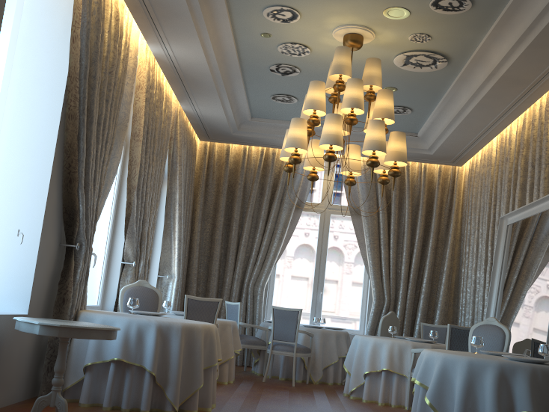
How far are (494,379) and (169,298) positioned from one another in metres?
6.63

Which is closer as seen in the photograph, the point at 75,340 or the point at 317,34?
the point at 75,340

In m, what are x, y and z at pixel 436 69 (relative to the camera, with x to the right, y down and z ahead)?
(2.07, -1.74, 8.48)

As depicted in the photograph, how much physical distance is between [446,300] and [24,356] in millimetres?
8084

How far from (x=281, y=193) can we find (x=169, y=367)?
6.59 m

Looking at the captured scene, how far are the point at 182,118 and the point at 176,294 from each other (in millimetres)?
2923

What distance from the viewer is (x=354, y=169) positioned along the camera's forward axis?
7.96m

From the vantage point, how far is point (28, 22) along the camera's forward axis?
6268mm

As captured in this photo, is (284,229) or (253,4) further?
(284,229)

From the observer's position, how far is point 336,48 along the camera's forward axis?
24.4 feet

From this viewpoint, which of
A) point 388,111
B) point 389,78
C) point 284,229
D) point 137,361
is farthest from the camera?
point 284,229

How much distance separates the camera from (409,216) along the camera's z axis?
1224cm

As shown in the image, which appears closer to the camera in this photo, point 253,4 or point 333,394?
point 253,4

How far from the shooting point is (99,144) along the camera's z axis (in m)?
6.70

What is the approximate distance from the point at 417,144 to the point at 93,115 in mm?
6785

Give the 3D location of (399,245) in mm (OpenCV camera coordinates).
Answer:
(2309, 734, 12311)

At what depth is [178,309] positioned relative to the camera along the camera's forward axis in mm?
11333

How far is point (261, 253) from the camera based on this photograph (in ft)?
39.9

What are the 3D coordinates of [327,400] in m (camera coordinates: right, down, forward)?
(0.66, 2.45, 8.37)

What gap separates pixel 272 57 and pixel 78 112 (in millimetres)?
3297

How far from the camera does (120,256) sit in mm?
8749

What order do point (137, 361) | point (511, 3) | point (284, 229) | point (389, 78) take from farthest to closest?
1. point (284, 229)
2. point (389, 78)
3. point (511, 3)
4. point (137, 361)

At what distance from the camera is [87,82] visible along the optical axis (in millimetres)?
6237
